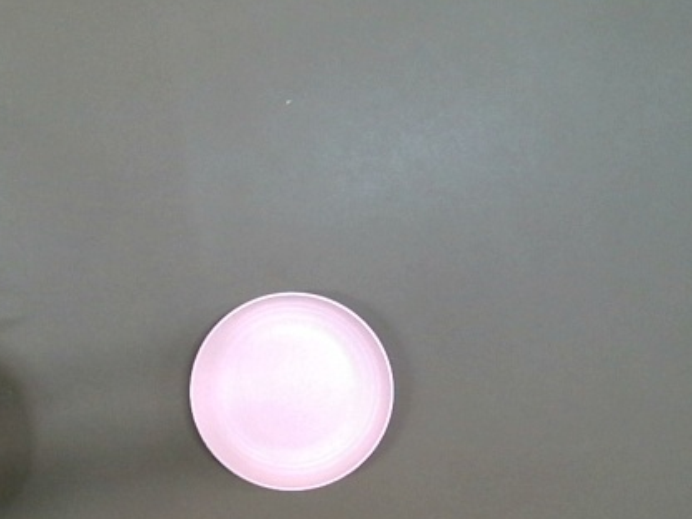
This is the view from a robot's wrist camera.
The depth of the pink plate at x=290, y=383 is 637 mm.
The pink plate at x=290, y=383 has a width of 197 mm.
